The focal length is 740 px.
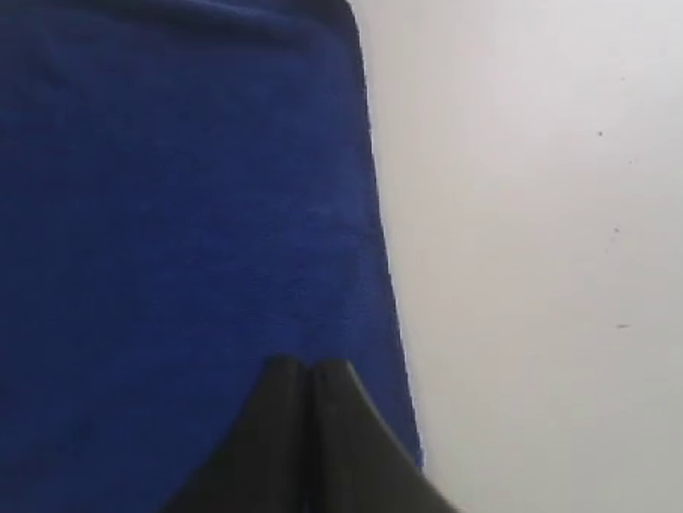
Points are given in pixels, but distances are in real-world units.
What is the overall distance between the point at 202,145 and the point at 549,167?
16.6cm

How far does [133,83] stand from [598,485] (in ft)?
0.913

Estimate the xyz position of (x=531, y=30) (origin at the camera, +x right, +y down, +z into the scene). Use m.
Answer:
(0.098, -0.116, 0.382)

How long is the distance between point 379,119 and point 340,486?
29.6 cm

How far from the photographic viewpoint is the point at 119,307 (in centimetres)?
32.5

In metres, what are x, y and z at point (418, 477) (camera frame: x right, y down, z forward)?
(0.009, 0.025, 0.085)

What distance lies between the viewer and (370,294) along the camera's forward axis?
329mm

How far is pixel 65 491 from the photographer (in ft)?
0.974

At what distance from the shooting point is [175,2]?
38.3cm

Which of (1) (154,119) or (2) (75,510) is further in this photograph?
(1) (154,119)

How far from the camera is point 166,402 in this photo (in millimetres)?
310

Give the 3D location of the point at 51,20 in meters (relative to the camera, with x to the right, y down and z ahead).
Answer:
(-0.153, -0.125, 0.381)

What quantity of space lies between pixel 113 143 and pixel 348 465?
303 millimetres

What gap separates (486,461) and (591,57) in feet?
0.677

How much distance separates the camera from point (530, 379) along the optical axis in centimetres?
31.6

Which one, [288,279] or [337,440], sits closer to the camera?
[337,440]

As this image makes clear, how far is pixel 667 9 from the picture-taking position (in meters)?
0.387

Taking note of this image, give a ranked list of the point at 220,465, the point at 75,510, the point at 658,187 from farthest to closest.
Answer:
the point at 658,187 > the point at 75,510 > the point at 220,465

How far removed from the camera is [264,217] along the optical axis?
13.46 inches

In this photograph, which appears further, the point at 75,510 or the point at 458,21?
the point at 458,21

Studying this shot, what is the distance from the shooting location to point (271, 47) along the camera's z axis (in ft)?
1.235

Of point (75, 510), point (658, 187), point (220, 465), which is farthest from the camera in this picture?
point (658, 187)

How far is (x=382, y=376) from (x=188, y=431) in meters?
0.083
